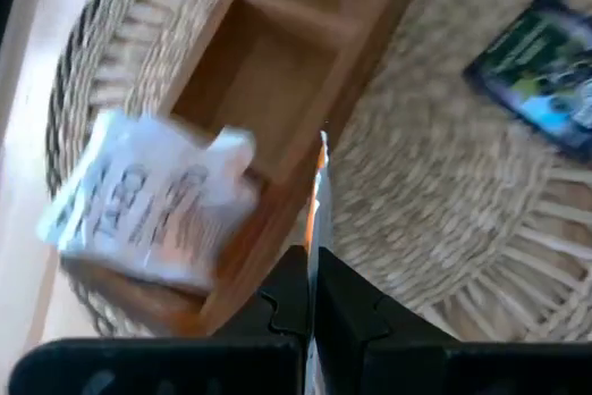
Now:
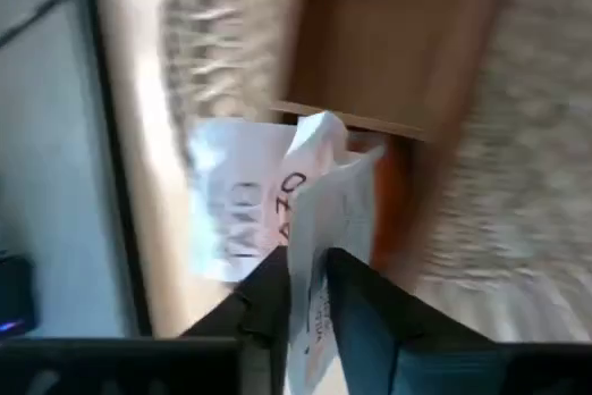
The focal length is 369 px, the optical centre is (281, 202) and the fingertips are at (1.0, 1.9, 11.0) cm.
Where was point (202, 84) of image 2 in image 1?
[93, 89]
